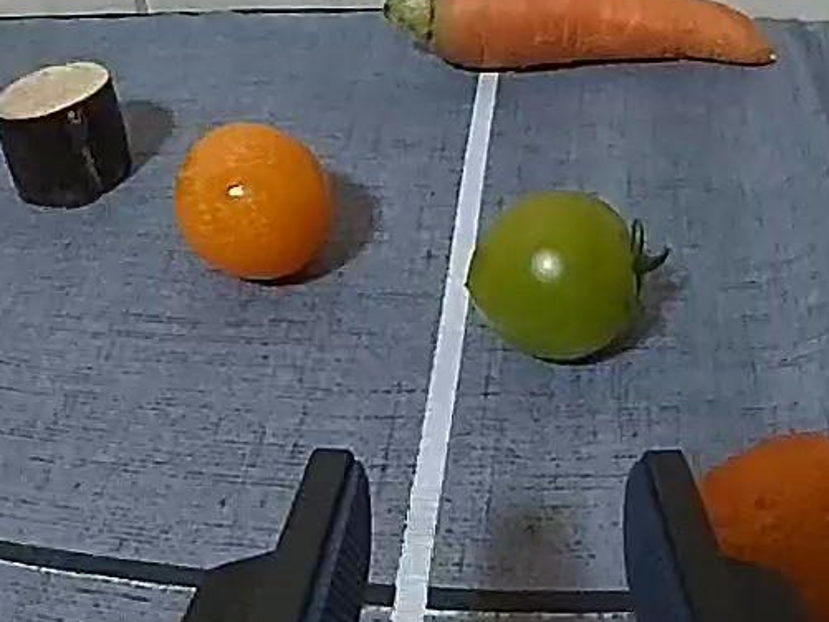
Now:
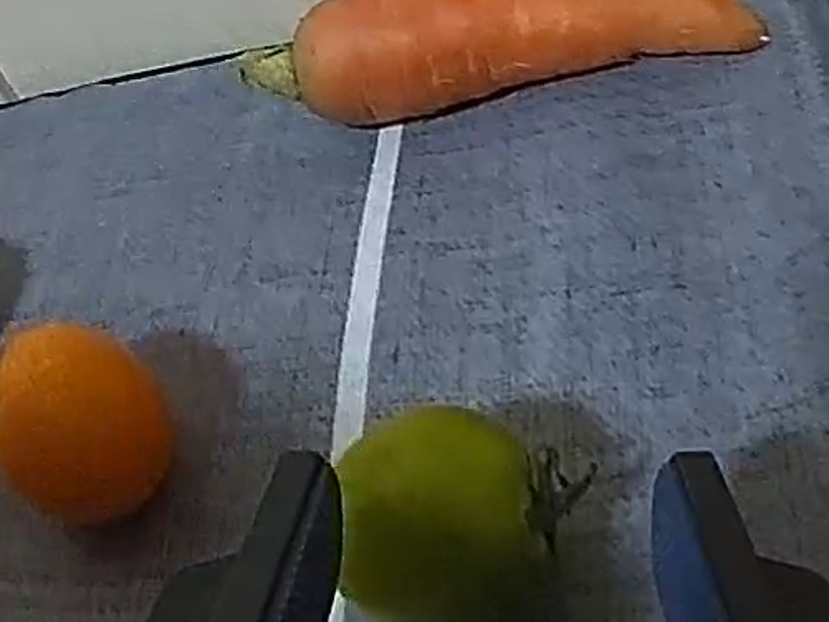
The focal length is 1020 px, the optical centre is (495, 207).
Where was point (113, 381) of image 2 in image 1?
[306, 164]
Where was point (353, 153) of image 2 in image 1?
[459, 86]
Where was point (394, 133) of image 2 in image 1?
[493, 77]
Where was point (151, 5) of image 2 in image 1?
out of view
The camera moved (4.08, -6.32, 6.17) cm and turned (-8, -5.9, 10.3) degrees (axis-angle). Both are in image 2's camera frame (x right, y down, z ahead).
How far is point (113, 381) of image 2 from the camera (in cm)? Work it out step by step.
In image 1: (306, 164)
Lens distortion: too large to triangulate
Depth by eye ≈ 15.9 cm
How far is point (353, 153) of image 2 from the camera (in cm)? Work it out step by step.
In image 1: (459, 86)
Lens distortion: small
With the camera's turn undone = (459, 86) rotated by (8, 5.9, -10.3) degrees = (529, -62)
Disparity in y = -62 − 153 = -215 px
Pixels from centre = -62 − 207 = -269 px
Depth = (focal length × move down − pixels from centre × move ahead) ÷ disparity = (1020 × (-6.32) − (-269) × 6.17) ÷ (-215) = (-6446.4 − (-1659.73)) ÷ (-215) = -4786.67 ÷ (-215) = 22.3 cm
